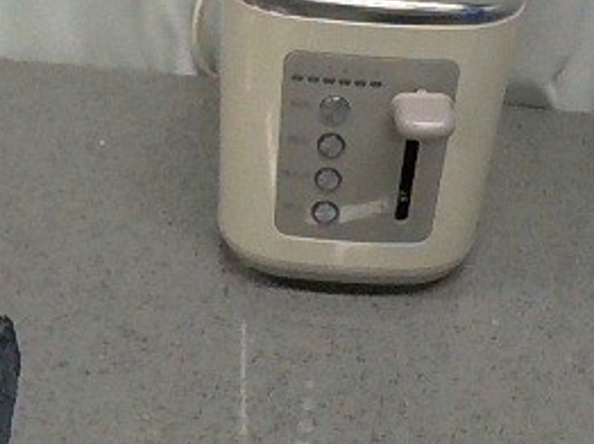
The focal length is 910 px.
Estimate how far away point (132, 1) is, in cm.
71.9
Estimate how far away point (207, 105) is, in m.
0.705
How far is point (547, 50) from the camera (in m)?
0.684
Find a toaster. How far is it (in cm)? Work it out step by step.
Pixel: (363, 180)
Opposite edges: (220, 69), (508, 71)
Span in pixels = sqrt((508 - 220)^2 + (71 - 69)^2) = 288 px
True span: about 14.2 cm
Depth = focal length * true span / span in pixels = 910 * 14.2 / 288 = 44.9 cm
